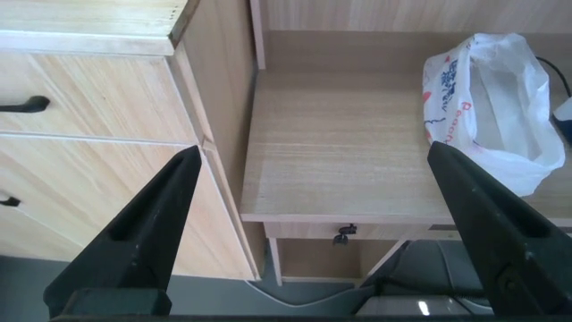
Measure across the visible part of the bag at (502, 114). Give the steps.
Physical span: about 22.0 cm
Endpoints: (425, 131), (549, 104)
Span in pixels = sqrt((549 - 425)^2 + (131 - 104)^2) = 127 px
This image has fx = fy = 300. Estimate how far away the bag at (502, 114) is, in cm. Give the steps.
Depth = focal length * physical span / span in pixels = 300 * 22.0 / 127 = 52.0 cm
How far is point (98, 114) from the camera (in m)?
0.337
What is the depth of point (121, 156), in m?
0.407
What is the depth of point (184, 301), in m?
1.032
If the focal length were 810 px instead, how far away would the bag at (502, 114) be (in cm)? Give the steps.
Depth = focal length * physical span / span in pixels = 810 * 22.0 / 127 = 140.3 cm
